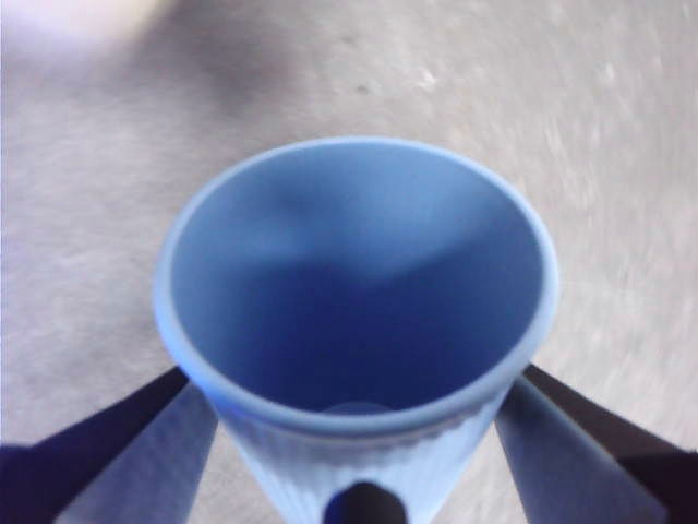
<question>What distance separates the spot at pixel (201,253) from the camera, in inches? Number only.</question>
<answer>3.9</answer>
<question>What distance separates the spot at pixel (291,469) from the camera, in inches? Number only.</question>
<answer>3.2</answer>
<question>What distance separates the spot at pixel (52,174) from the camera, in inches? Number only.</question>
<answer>7.0</answer>
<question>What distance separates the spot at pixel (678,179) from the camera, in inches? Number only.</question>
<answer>19.9</answer>
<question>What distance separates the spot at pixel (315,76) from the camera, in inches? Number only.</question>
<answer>9.2</answer>
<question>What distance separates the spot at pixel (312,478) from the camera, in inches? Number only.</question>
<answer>3.2</answer>
